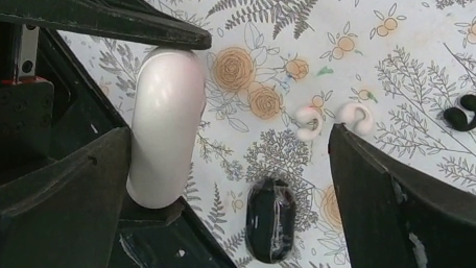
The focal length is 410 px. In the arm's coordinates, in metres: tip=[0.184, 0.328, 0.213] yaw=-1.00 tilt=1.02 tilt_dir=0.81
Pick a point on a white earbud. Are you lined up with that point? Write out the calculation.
White earbud: at (307, 116)
Spot straight below the gripper: (320, 131)
Offset right in the image ≈ -0.008 m
Offset up in the image ≈ 0.012 m
Image right, in the arm's axes = (cos(yaw), sin(yaw)) = (cos(-1.00), sin(-1.00)) = (0.540, -0.841)
Image up, in the arm's axes = (-sin(yaw), cos(yaw)) = (0.841, 0.540)
Move = offset right × image right + offset up × image up = -0.008 × (0.540, -0.841) + 0.012 × (0.841, 0.540) = (0.006, 0.013) m
Target = tip + move = (0.184, 0.328) + (0.006, 0.013) = (0.190, 0.341) m
Distance to move = √(0.006² + 0.013²) = 0.014 m
Lined up (within 0.02 m)? 0.014 < 0.02, so yes
